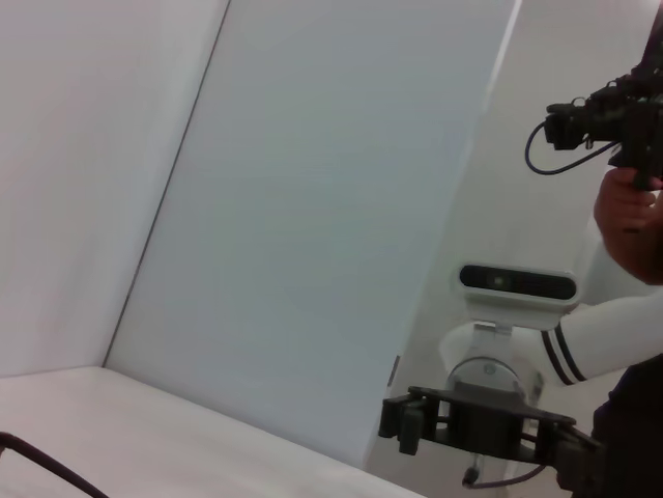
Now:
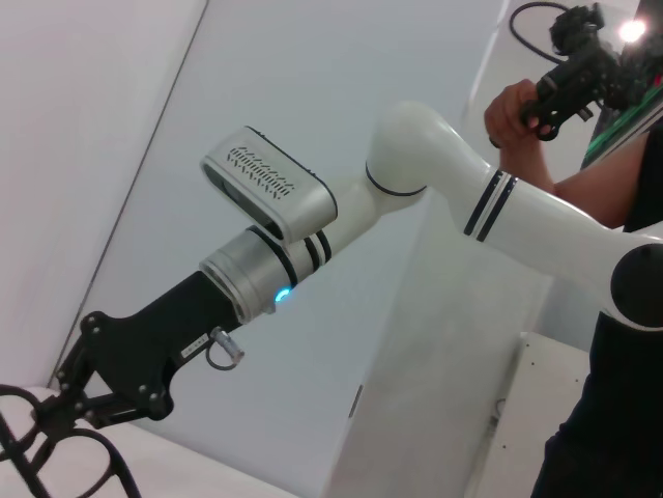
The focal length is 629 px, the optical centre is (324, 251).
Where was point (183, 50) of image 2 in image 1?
[208, 51]
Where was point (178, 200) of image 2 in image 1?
[212, 196]
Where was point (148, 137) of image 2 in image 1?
[180, 137]
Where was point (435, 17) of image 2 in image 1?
out of view
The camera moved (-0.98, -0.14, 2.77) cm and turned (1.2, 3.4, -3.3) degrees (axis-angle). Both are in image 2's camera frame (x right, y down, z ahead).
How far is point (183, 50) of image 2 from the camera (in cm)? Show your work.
Same point in image 1: (208, 51)
Lens distortion: small
Without the rotation = (208, 51) rotated by (-1.2, -3.4, 3.3) degrees = (181, 56)
Parallax in y = 56 - 50 = 6 px, too small to triangulate
Depth ≈ 88.3 cm
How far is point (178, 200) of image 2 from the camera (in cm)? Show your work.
Same point in image 1: (212, 196)
Lens distortion: small
Without the rotation = (212, 196) rotated by (-1.2, -3.4, 3.3) degrees = (176, 201)
Parallax in x = 176 - 178 = -2 px, too small to triangulate
Depth ≈ 87.5 cm
